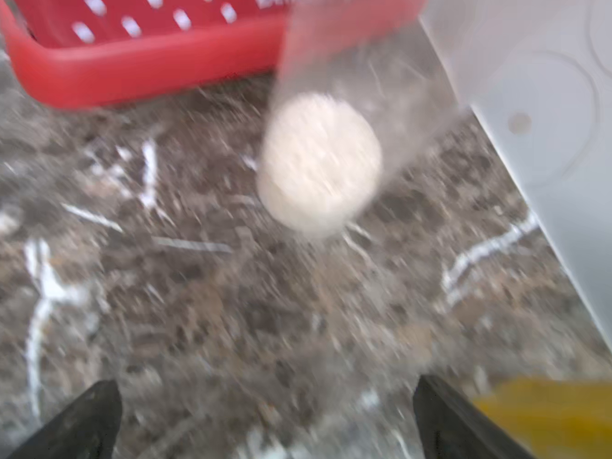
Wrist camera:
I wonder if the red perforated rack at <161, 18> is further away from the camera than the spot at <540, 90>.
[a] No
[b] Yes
a
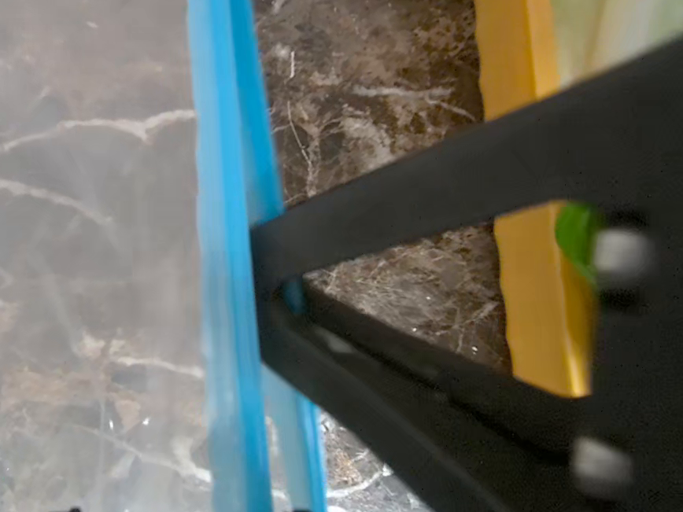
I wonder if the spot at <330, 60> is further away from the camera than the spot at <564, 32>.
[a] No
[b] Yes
b
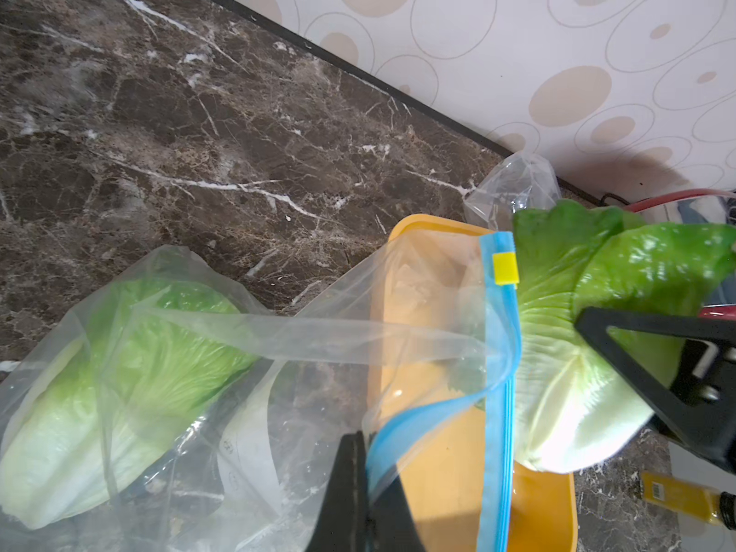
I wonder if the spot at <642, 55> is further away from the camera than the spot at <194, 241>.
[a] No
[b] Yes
b
